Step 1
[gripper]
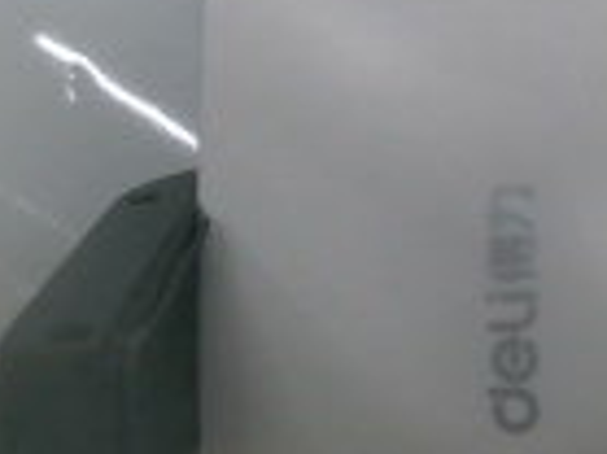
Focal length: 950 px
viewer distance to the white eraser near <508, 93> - 3 inches
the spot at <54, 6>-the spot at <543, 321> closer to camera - the spot at <543, 321>
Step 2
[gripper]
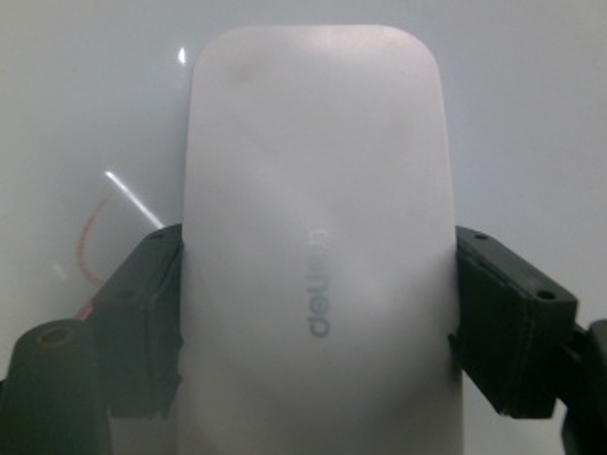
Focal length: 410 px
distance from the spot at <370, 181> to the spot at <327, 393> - 2 inches
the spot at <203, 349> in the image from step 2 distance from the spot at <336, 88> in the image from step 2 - 3 inches
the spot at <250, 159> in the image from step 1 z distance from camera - 4 inches
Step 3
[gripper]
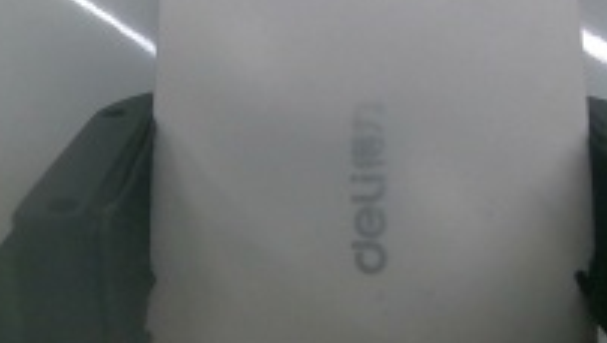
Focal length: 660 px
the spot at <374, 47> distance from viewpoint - 4 inches
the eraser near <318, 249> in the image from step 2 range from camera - 4 inches
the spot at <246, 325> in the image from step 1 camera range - 4 inches
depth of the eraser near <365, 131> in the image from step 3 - 4 inches
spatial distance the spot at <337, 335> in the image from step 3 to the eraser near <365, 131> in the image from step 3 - 1 inch
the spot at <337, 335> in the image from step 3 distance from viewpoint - 3 inches
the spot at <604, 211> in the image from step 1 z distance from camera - 3 inches
